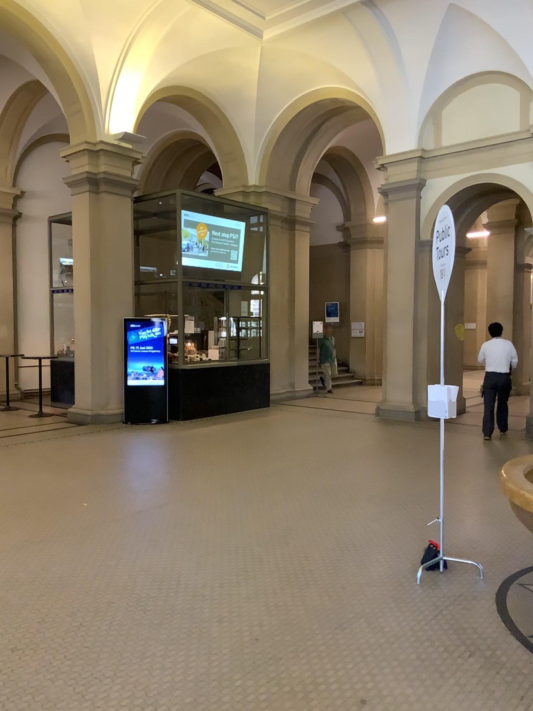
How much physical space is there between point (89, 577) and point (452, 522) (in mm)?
2903

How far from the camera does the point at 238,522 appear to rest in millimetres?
4891

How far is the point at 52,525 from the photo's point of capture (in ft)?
15.6

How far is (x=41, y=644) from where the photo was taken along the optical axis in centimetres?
304

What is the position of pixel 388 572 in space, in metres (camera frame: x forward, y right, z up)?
(3.91, 0.82, -1.49)

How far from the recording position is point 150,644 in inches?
120

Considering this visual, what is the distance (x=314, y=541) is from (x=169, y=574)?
1.15 metres

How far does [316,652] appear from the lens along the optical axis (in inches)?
117

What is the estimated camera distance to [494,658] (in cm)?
294

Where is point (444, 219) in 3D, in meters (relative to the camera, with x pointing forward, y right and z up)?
(3.97, 1.20, 0.86)

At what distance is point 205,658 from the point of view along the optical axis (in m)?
2.93

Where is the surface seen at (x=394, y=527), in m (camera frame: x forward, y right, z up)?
(4.72, 1.03, -1.44)

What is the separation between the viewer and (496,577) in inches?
152

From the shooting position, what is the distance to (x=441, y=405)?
3.92m

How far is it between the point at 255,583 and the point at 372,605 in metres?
0.75
